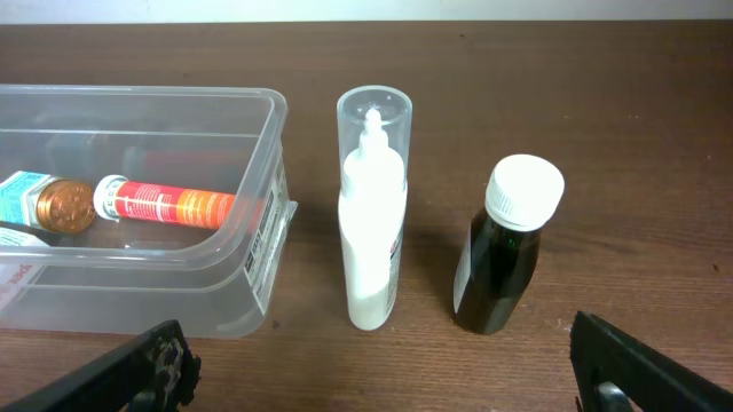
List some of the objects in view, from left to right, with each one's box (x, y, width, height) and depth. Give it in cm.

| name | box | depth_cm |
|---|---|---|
| clear plastic container | [0, 86, 295, 252] | 16.8 |
| bottle with brown cap | [0, 172, 96, 61] | 25.9 |
| red and orange tube | [94, 175, 141, 55] | 26.6 |
| white spray bottle | [337, 86, 74, 245] | 14.2 |
| dark bottle with white cap | [454, 154, 111, 180] | 17.9 |

